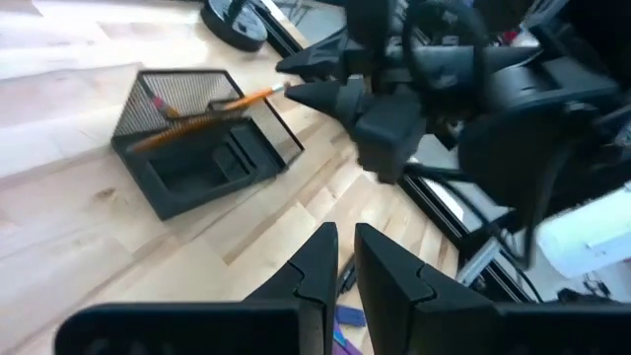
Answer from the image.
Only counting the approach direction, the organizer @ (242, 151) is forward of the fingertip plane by 280 mm.
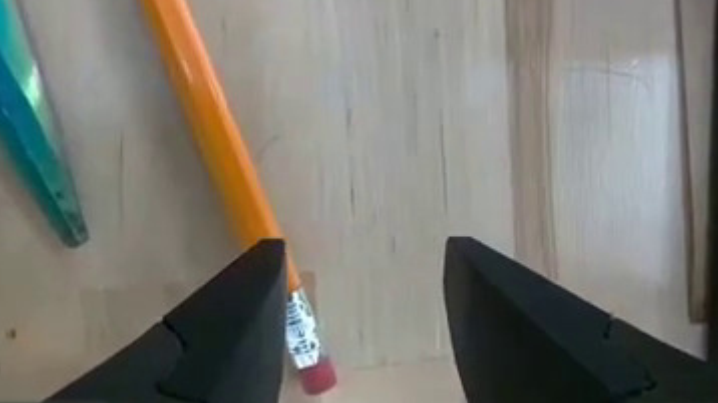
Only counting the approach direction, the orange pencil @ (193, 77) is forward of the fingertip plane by 21 mm.
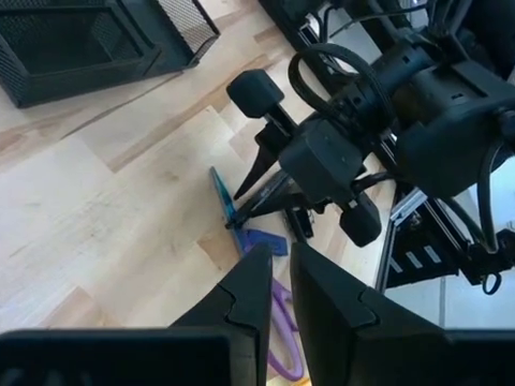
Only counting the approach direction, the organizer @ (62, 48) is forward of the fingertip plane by 212 mm.
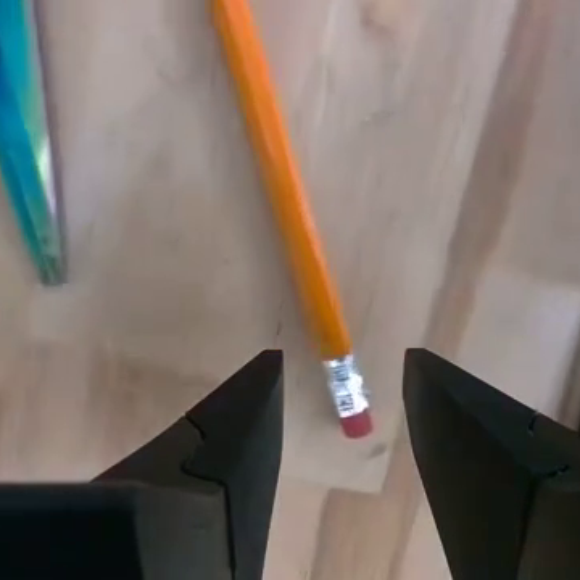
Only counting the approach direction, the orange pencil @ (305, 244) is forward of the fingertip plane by 15 mm.
